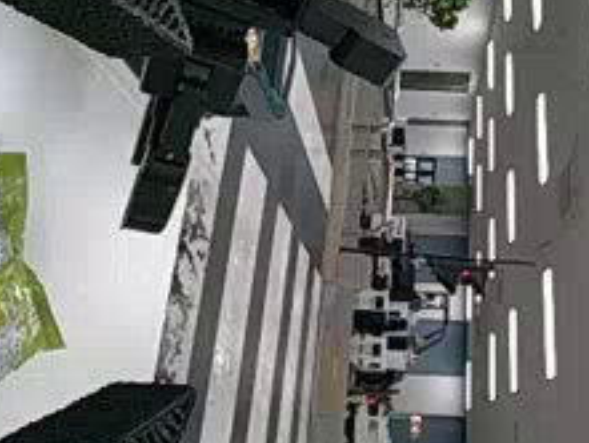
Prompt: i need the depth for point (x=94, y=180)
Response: 65 centimetres

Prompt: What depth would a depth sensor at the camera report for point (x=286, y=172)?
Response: 476 centimetres

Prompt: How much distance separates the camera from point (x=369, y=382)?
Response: 1009 centimetres

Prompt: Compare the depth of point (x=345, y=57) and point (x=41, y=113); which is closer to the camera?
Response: point (x=345, y=57)

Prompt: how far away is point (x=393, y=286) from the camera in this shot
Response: 1009 centimetres

